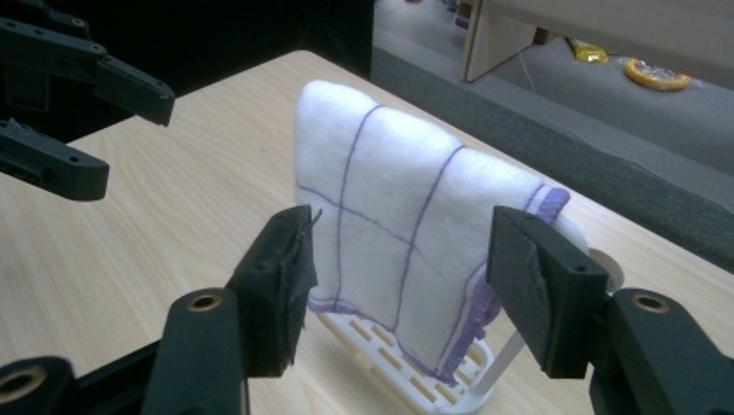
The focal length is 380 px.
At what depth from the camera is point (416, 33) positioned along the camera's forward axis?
2.05 meters

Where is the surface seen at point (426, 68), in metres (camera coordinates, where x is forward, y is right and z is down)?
(1.800, 0.289, -0.667)

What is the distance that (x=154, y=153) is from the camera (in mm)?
460

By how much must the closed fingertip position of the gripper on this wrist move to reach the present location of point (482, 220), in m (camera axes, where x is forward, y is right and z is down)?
(0.032, 0.035, -0.002)

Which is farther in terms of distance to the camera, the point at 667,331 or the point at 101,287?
the point at 101,287

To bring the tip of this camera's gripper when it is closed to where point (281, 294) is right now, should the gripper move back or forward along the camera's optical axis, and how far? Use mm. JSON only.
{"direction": "back", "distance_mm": 42}

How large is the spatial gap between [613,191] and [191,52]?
144.8 centimetres

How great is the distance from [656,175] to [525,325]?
1577 mm

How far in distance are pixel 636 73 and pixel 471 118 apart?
827mm

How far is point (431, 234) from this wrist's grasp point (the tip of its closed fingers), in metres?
0.06

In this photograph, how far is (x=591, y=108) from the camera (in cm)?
157.4

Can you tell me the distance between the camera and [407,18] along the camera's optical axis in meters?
2.19

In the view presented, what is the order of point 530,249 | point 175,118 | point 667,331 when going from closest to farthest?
point 667,331 < point 530,249 < point 175,118

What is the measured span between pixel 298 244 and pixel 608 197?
1.42m

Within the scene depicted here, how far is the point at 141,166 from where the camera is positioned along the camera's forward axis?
1.453 ft

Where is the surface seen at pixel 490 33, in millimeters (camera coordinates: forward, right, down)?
(1600, 532, -743)

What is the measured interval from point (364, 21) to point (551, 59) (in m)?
1.01

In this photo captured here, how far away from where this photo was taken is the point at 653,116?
60.45 inches

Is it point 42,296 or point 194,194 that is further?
point 194,194

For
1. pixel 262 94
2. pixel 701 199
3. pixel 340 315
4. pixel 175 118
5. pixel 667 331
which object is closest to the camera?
pixel 667 331

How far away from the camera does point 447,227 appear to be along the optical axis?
156 millimetres

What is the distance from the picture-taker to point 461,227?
0.15 metres

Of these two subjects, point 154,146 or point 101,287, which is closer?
point 101,287

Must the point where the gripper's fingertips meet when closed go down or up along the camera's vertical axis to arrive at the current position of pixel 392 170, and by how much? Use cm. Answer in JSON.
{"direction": "up", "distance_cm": 2.3}

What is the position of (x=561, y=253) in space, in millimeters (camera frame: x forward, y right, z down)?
(75, 39, 9)

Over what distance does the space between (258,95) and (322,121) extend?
0.40 m

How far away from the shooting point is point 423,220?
0.542 feet
